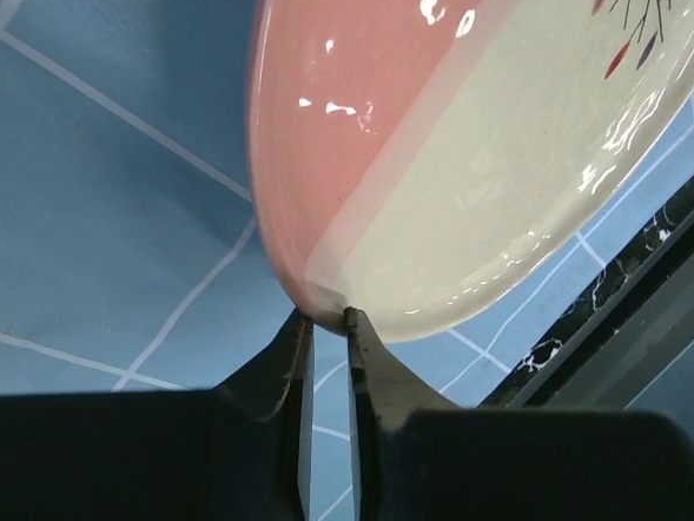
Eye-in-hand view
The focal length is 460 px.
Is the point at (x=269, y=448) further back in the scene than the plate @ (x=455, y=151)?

Nope

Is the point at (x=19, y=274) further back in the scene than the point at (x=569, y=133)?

Nope

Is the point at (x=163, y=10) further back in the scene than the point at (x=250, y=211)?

Nope

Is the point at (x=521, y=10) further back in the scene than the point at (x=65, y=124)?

Yep

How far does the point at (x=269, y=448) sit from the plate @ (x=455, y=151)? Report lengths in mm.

Roughly 132 mm

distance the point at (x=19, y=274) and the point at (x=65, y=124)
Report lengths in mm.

Roughly 48 mm

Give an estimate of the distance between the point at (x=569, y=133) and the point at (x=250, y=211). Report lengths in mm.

Roughly 128 mm

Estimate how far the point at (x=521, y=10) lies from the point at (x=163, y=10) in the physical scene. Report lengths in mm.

Roughly 103 mm

